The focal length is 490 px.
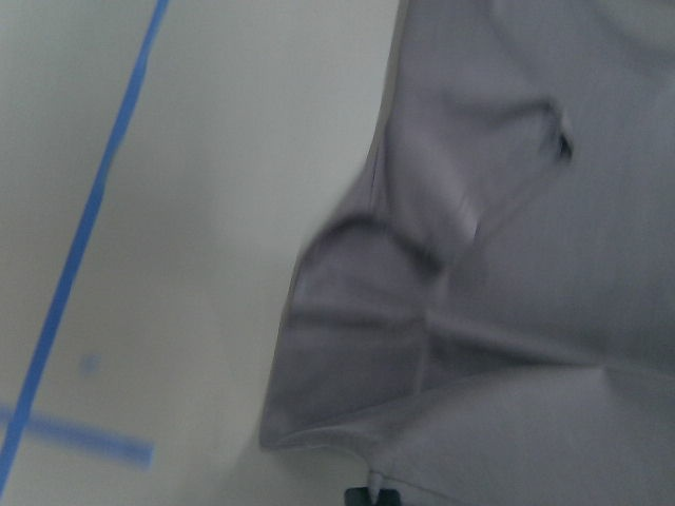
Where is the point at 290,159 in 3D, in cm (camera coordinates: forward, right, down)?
(36.3, -3.5, -7.1)

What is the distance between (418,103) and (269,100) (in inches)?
4.42

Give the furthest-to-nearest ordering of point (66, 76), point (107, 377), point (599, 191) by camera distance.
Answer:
1. point (599, 191)
2. point (66, 76)
3. point (107, 377)

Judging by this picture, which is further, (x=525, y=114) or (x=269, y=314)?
(x=525, y=114)

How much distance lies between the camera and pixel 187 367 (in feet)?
1.094

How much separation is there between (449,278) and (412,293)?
2.8cm

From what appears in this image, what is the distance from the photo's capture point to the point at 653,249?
0.363m

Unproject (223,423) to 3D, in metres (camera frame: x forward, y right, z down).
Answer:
(0.330, -0.077, 0.113)

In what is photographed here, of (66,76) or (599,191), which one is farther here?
(599,191)

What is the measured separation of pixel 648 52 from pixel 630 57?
0.016m

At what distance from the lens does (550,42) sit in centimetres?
39.1

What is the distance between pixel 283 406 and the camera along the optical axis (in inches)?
12.83

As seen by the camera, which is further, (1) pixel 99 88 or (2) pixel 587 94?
(2) pixel 587 94

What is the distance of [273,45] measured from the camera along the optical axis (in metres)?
0.369

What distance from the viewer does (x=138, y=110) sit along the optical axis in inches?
13.87

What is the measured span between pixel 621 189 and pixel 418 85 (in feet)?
0.578

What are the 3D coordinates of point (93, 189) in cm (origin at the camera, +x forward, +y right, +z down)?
(34.2, -17.1, -4.7)

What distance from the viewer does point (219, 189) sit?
0.355 metres

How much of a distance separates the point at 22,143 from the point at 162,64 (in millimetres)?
112

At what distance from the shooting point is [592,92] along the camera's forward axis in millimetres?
392

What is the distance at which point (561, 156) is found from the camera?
1.248 ft

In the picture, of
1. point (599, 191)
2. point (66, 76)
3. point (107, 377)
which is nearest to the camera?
point (107, 377)

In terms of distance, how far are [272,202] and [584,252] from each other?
23.0 centimetres
